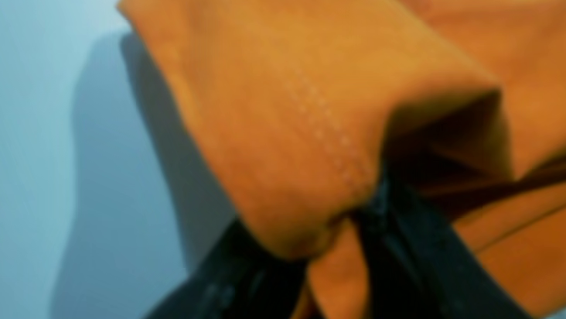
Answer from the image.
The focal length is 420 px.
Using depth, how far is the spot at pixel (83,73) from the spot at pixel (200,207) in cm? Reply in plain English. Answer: distance from the spot at pixel (83,73) to the spot at pixel (200,207) is roughly 4.6 cm
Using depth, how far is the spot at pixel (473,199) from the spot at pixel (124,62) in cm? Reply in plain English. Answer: distance from the spot at pixel (473,199) to the spot at pixel (124,62) is roughly 11.4 cm
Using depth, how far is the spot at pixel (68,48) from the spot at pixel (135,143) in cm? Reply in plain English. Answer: distance from the spot at pixel (68,48) to the spot at pixel (135,143) is roughly 2.9 cm
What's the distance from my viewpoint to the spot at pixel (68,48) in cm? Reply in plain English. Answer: The picture puts the spot at pixel (68,48) at a depth of 12.2 cm.
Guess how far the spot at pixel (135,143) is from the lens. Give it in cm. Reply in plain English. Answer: Looking through the camera, the spot at pixel (135,143) is about 12.3 cm away.
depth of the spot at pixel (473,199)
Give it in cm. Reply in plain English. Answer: The z-distance from the camera to the spot at pixel (473,199) is 13.4 cm.
